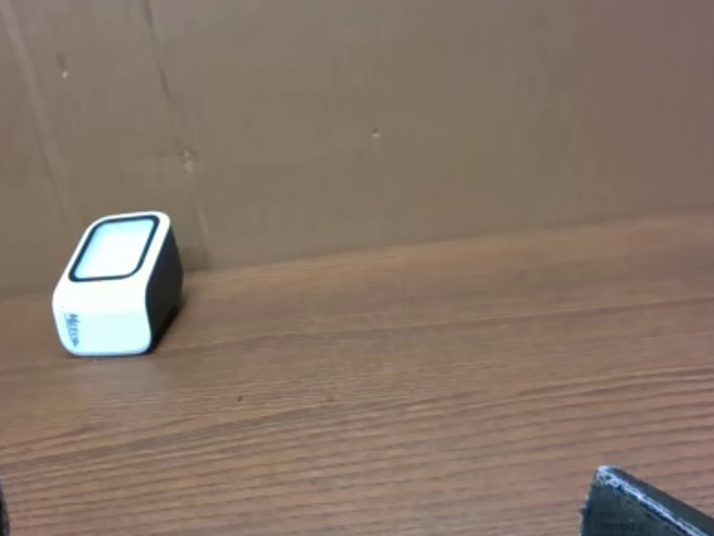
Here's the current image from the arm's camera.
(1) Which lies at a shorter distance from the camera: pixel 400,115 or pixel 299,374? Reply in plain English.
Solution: Pixel 299,374 is closest.
